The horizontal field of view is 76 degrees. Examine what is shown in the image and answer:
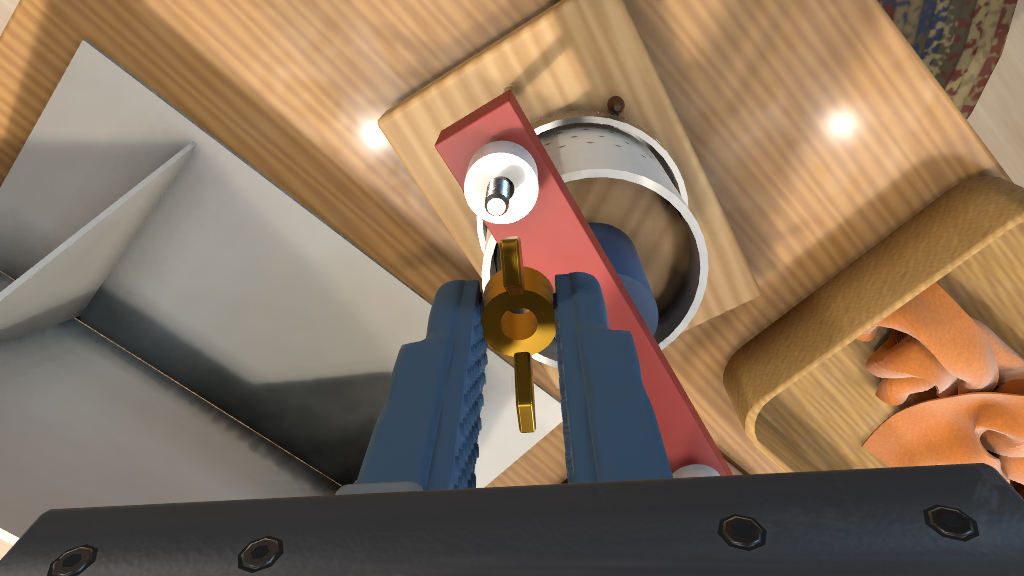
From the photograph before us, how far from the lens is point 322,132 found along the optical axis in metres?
0.432

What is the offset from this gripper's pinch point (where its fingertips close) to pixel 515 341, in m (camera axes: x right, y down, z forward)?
(-0.001, 0.007, -0.008)

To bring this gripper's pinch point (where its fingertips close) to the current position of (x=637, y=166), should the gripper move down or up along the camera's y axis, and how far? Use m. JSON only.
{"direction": "up", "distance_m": 0.065}

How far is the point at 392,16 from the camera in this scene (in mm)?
400

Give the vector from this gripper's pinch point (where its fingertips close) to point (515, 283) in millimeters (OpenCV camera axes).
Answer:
(-1, -7, -27)

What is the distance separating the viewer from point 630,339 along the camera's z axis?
0.128 m

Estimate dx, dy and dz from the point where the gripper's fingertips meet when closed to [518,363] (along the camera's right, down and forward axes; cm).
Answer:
(0.0, 1.2, -0.8)

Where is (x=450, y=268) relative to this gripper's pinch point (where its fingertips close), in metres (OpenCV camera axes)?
(-0.046, -0.020, 0.311)

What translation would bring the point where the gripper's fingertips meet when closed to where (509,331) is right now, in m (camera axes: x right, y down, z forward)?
(-0.003, 0.005, -0.005)

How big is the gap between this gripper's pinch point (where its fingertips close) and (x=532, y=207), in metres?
0.078

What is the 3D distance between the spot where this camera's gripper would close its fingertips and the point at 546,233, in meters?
0.096

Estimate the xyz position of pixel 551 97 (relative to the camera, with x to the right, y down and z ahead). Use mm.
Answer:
(23, -113, 390)

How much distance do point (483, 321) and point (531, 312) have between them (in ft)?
0.054

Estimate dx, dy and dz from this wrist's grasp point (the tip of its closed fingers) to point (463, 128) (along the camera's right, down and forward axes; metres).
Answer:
(-0.019, -0.063, 0.073)

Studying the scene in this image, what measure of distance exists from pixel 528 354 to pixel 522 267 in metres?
0.022

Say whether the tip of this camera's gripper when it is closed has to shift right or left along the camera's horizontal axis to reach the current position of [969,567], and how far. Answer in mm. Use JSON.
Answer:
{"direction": "right", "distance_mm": 41}

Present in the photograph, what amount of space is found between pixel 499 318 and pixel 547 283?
16 millimetres

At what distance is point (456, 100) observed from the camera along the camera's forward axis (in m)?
0.392

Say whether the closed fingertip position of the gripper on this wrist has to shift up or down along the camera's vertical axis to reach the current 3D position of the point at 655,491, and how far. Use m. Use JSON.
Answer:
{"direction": "down", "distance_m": 0.017}

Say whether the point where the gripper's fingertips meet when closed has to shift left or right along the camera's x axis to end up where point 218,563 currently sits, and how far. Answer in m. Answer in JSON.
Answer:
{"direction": "left", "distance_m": 0.033}
